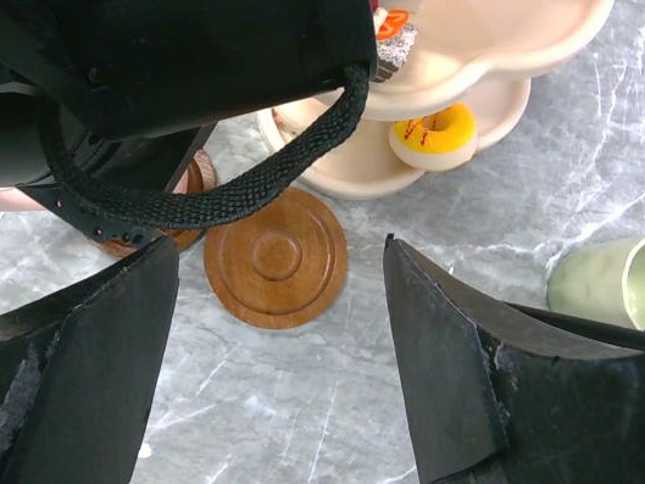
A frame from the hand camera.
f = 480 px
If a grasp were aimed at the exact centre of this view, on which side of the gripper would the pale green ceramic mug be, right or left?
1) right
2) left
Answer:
1) right
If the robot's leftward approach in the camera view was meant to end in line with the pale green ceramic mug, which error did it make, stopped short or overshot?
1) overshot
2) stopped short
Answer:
1) overshot
